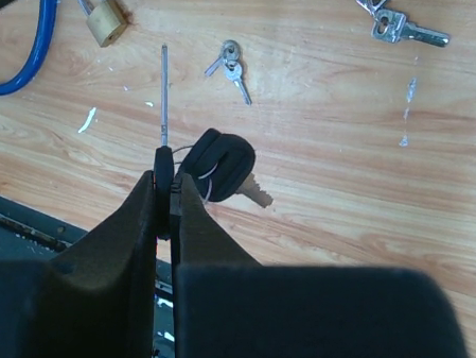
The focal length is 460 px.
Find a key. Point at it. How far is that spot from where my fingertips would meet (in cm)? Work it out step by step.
Where the fingertips would meet: at (169, 184), depth ≈ 14.9 cm
Key: at (392, 28), depth ≈ 26.5 cm
Forward = object depth - fingertip depth = 26.5 - 14.9 = 11.6 cm
Right of the fingertips ≈ 12.6 cm
Down from the fingertips ≈ -7.5 cm
Straight-line distance = √(forward² + right² + down²) = √(11.6² + 12.6² + (-7.5)²) = 18.7 cm
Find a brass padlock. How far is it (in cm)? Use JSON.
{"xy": [106, 20], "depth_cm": 35.8}
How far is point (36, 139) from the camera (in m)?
0.45
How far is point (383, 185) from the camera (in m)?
0.29
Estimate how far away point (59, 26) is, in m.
0.40
